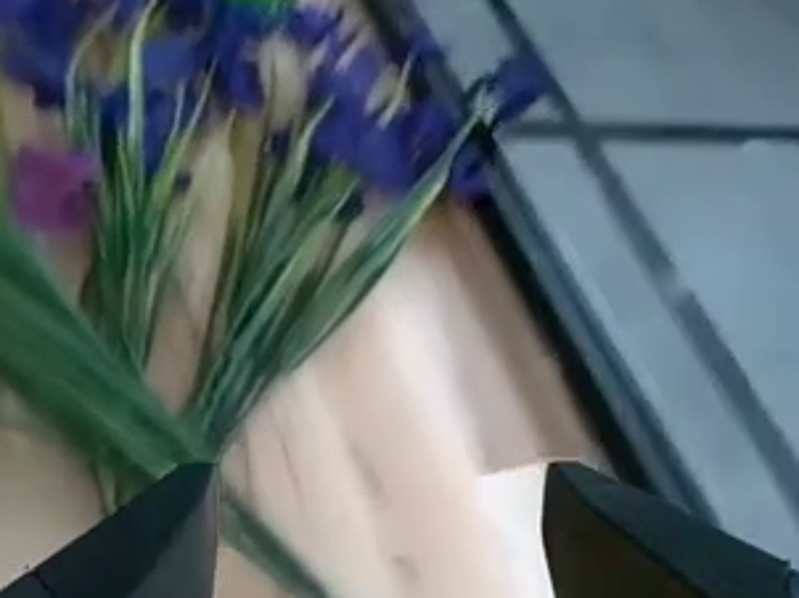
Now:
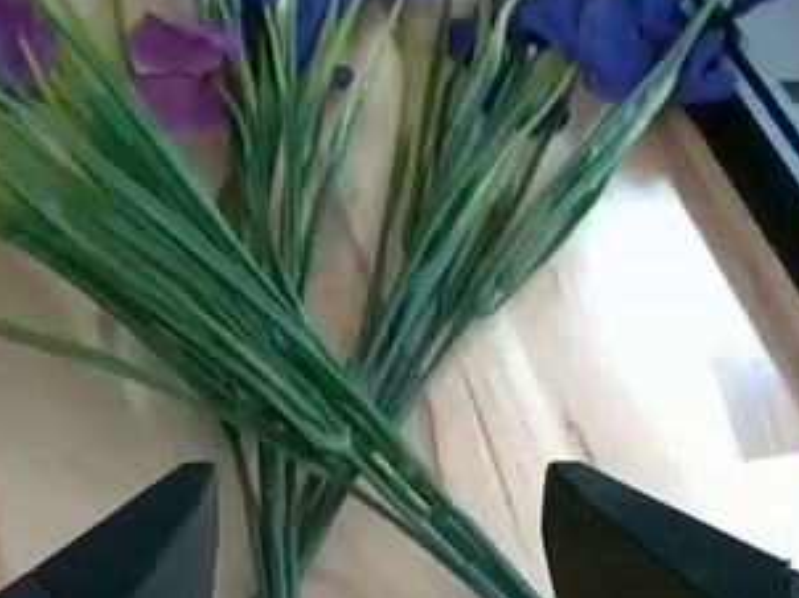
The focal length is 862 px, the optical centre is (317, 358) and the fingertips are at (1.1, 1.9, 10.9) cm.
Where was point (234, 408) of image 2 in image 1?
[94, 452]
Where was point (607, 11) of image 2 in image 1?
[385, 133]
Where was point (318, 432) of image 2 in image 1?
[155, 467]
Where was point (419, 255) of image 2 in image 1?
[237, 322]
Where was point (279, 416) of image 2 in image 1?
[126, 457]
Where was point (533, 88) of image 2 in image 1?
[331, 189]
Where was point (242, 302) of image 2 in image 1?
[98, 370]
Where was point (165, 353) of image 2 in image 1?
[40, 412]
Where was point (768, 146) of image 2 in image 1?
[511, 233]
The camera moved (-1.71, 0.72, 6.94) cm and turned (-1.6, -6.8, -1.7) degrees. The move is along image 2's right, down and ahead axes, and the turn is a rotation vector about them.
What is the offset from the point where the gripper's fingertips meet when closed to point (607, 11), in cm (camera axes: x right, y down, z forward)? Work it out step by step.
Match in image 1: (385, 133)
Lens distortion: small
Corrected for the turn = (385, 133) rotated by (1.6, 6.8, 1.7) degrees = (498, 107)
Shift in x = 498 − 607 = -109 px
Pixels from centre = 498 − 317 = 181 px
Depth = (focal length × move right − pixels from centre × move ahead) / shift = (862 × (-1.71) − 181 × 6.94) / (-109) = (-1474.02 − 1256.14) / (-109) = -2730.16 / (-109) = 25.0 cm
Right of the camera = (x − centre x) × depth / focal length = (607 − 317) × 25.0 / 862 = 8.4 cm
Down from the camera = (y − centre y) × depth / focal length = (11 − 358) × 25.0 / 862 = -10.1 cm
Offset = (right, down, depth) − fingertips = (8.4, -10.1, 25.0) − (1.1, 1.9, 10.9) = (7.3, -12.0, 14.1) cm
Between the fingers? no
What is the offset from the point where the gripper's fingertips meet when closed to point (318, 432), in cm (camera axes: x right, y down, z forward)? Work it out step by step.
Match in image 1: (155, 467)
Lens distortion: small
Corrected for the turn = (155, 467) rotated by (1.6, 6.8, 1.7) degrees = (257, 438)
Shift in x = 257 − 318 = -61 px
Pixels from centre = 257 − 317 = -60 px
Depth = (focal length × move right − pixels from centre × move ahead) / shift = (862 × (-1.71) − (-60) × 6.94) / (-61) = (-1474.02 − (-416.4)) / (-61) = -1057.62 / (-61) = 17.3 cm
Right of the camera = (x − centre x) × depth / focal length = (318 − 317) × 17.3 / 862 = 0.0 cm
Down from the camera = (y − centre y) × depth / focal length = (432 − 358) × 17.3 / 862 = 1.5 cm
Offset = (right, down, depth) − fingertips = (0.0, 1.5, 17.3) − (1.1, 1.9, 10.9) = (-1.1, -0.4, 6.4) cm
Between the fingers? no
